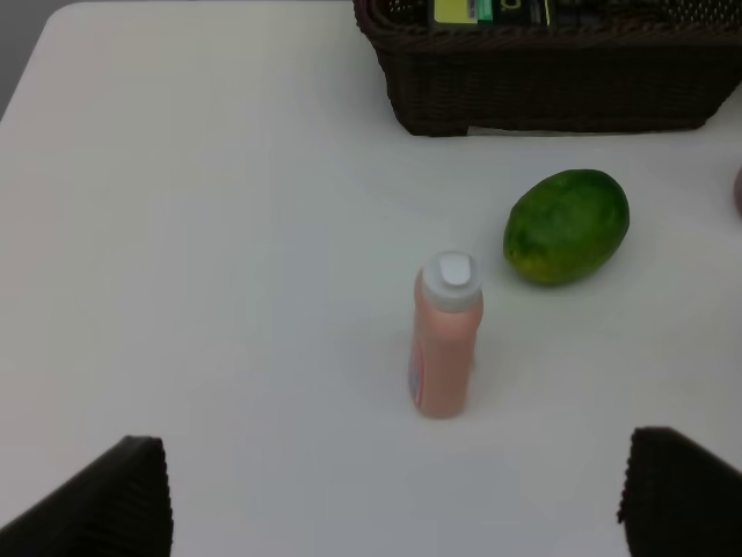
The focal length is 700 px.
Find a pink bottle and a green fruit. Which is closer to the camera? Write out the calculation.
Pink bottle: pixel (449, 306), depth ≈ 31.9 cm
Green fruit: pixel (568, 225), depth ≈ 40.9 cm
Comparison: 31.9 < 40.9
Answer: pink bottle
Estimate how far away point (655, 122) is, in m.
0.527
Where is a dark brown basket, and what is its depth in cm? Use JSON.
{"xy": [647, 70], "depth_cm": 47.7}
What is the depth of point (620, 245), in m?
0.476
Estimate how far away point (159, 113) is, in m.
0.562
